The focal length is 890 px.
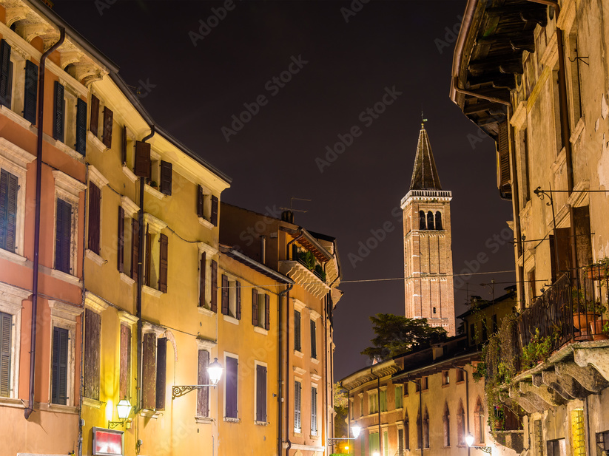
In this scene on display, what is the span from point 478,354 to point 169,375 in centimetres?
2369

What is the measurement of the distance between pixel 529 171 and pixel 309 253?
18312mm

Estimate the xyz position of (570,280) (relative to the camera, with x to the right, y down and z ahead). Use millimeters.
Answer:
(4258, 842, 14292)

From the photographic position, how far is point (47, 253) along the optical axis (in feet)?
60.0

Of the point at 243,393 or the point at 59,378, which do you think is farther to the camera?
the point at 243,393

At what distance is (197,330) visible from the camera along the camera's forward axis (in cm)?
2809

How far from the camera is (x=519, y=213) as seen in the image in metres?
23.7

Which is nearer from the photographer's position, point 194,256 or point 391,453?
point 194,256

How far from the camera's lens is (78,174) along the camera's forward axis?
1983 centimetres

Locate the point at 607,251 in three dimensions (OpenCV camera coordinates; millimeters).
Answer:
(4910, 384, 14462)

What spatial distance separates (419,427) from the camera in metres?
56.2

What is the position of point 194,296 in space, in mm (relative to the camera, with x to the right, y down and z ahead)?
(-3450, 2168, 28119)

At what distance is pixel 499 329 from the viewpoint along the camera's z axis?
22064 mm

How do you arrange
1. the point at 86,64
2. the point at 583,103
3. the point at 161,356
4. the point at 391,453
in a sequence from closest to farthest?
1. the point at 583,103
2. the point at 86,64
3. the point at 161,356
4. the point at 391,453

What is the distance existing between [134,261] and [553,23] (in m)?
12.2

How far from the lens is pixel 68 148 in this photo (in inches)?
765

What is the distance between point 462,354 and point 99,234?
30.4m

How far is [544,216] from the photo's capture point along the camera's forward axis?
66.2ft

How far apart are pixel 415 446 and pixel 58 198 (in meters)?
41.8

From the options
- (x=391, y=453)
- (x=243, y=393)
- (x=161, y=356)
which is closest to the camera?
(x=161, y=356)

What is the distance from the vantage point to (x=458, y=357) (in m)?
47.1

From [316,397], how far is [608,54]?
29.4 meters
